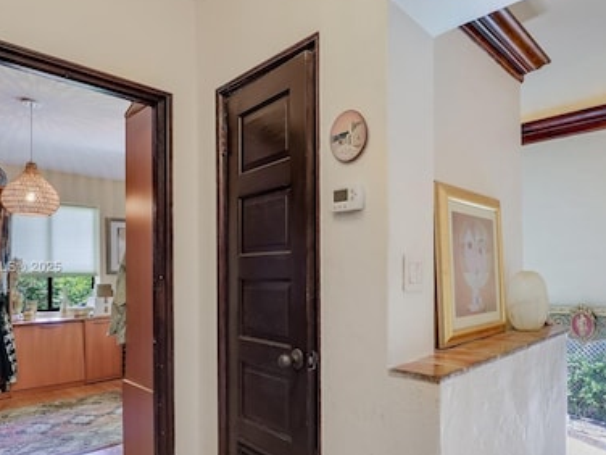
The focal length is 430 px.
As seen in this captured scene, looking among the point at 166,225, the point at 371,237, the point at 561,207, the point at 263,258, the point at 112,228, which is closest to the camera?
the point at 371,237

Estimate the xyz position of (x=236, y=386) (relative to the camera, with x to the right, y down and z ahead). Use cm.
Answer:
(-29, 73, 197)

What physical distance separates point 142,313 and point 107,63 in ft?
3.97

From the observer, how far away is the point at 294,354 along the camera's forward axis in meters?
1.64

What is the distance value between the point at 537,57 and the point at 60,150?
4816mm

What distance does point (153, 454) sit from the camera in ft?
7.18

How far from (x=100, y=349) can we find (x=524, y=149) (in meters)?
5.38

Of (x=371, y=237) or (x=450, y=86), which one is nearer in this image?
(x=371, y=237)

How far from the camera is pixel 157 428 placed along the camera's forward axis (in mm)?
2146

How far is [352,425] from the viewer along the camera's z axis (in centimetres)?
144

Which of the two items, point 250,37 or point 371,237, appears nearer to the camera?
point 371,237

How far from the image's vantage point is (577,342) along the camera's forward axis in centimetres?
337

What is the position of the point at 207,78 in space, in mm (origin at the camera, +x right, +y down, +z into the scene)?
(-446, -723, 2314)

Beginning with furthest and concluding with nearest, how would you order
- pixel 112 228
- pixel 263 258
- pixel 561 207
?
pixel 112 228
pixel 561 207
pixel 263 258

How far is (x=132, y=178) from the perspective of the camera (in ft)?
8.53

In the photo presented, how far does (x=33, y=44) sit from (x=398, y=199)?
5.21 feet

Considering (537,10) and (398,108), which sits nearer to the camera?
(398,108)

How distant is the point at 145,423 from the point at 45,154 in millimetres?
4070

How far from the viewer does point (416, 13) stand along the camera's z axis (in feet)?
5.04

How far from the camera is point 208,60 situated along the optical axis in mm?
2315

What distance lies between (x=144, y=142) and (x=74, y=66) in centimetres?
50

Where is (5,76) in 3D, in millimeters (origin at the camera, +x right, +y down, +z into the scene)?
(-1958, -991, 3391)

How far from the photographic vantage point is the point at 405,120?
1.49 metres
